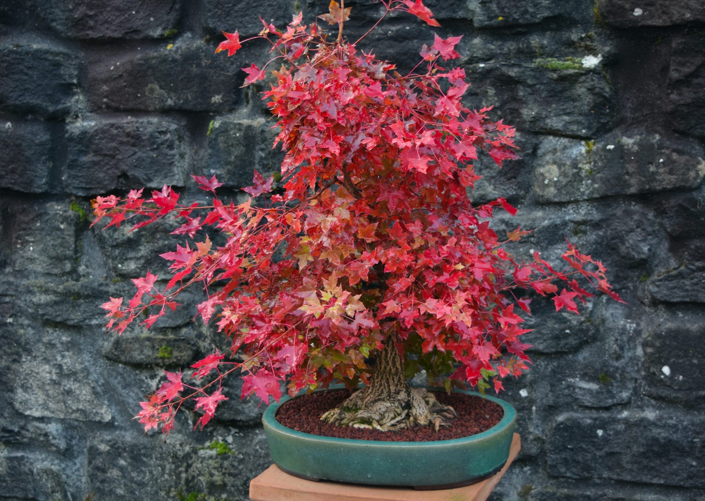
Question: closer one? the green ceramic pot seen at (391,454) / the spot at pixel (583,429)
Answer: The green ceramic pot seen at (391,454)

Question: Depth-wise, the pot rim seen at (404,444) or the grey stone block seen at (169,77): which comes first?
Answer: The pot rim

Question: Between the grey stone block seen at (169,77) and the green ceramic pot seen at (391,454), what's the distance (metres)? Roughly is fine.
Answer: About 0.9 metres

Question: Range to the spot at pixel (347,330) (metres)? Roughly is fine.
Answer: About 1.4 metres

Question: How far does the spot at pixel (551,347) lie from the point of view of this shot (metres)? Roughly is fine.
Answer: About 1.8 metres

